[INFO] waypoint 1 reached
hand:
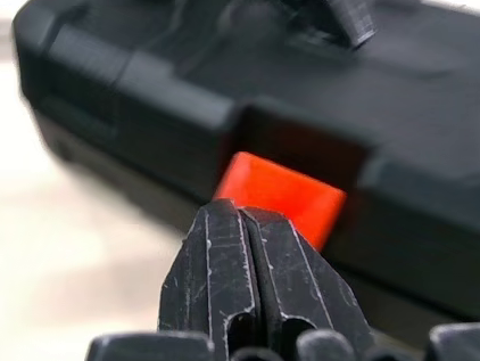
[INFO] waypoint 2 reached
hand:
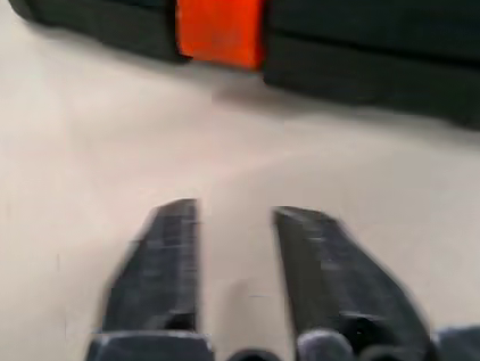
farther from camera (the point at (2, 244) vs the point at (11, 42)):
point at (11, 42)
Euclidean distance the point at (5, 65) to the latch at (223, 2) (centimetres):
11.1
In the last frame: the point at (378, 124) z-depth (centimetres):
17.4
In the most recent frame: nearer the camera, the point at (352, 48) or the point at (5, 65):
point at (352, 48)
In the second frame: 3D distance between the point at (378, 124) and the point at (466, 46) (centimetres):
4.3
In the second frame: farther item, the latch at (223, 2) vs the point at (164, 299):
latch at (223, 2)
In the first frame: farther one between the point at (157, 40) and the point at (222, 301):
point at (157, 40)
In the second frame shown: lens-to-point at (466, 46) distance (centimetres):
13.8
